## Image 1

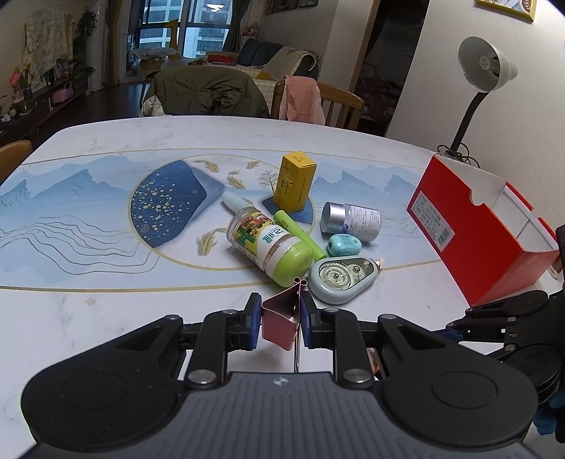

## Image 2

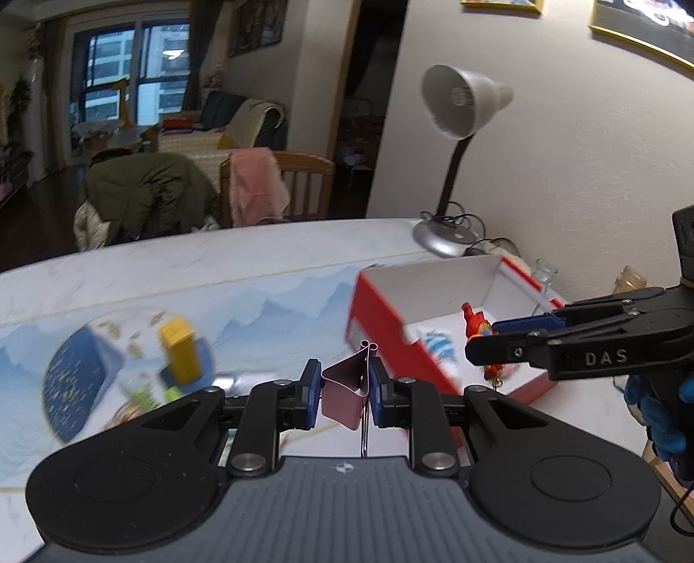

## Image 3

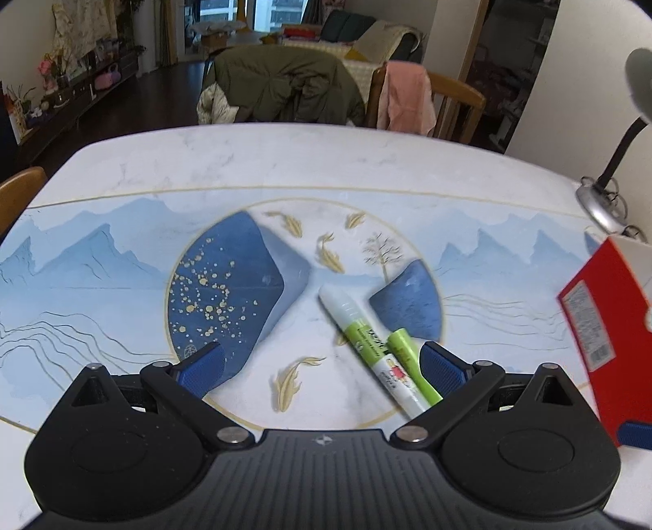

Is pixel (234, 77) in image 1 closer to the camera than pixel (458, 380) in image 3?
no
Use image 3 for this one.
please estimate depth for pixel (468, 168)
roughly 464 mm
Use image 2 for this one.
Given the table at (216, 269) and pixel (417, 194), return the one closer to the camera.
the table at (216, 269)
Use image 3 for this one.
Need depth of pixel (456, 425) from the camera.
roughly 63 mm
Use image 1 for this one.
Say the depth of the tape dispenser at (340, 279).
roughly 262 mm
